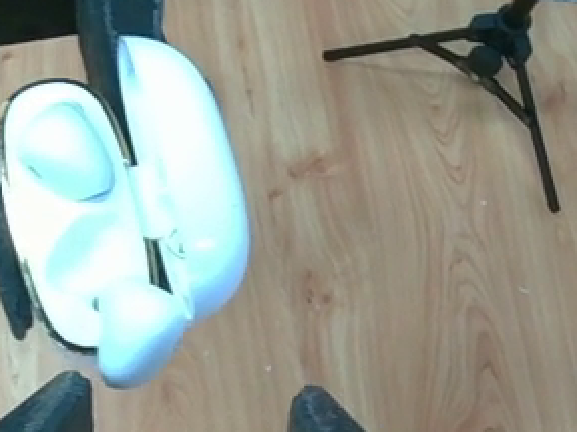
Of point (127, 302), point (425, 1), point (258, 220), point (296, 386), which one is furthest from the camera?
point (425, 1)

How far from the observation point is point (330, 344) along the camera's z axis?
0.55 meters

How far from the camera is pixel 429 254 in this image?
57.6 cm

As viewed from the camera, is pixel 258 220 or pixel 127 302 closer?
pixel 127 302

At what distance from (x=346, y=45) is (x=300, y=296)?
0.617 feet

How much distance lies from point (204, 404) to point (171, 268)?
0.39m

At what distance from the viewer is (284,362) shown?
1.768 ft

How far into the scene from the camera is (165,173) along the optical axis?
145 mm

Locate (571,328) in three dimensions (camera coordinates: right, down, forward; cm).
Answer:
(18.2, 7.4, 56.8)

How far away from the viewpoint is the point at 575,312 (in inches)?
22.57

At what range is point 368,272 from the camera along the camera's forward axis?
22.33 inches

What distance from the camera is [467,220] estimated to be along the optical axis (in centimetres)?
58.8

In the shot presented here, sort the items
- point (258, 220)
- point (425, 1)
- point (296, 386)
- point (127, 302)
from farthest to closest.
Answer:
point (425, 1), point (258, 220), point (296, 386), point (127, 302)

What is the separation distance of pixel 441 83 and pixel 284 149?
0.12m

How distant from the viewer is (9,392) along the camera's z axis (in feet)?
1.68

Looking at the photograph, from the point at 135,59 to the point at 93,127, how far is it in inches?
0.58

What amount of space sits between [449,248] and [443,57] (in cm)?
13.4

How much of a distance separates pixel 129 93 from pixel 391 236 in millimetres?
432

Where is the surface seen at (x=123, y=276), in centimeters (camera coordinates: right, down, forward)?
(-2.9, 1.1, 14.9)

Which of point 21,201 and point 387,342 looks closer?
point 21,201

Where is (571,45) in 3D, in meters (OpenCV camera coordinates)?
(0.201, -0.120, 0.646)

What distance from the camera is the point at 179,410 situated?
520 millimetres

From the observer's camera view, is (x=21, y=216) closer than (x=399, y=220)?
Yes
